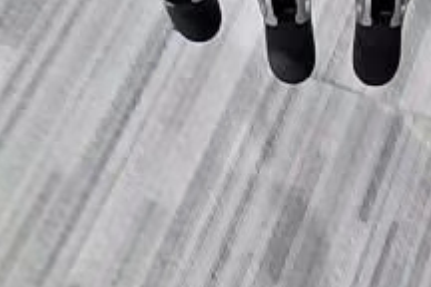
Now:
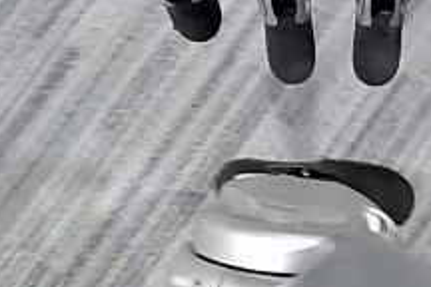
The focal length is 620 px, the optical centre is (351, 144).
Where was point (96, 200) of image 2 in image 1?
out of view
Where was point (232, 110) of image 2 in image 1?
out of view
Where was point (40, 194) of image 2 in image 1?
out of view
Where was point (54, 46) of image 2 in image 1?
out of view
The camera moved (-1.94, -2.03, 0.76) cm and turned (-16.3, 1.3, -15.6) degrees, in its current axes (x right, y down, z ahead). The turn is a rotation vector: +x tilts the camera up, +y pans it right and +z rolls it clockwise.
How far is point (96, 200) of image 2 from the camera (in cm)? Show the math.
In image 1: out of view, so can't triangulate
Estimated depth ≈ 54.2 cm
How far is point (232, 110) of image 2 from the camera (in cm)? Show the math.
In image 1: out of view, so can't triangulate
Estimated depth ≈ 55.0 cm
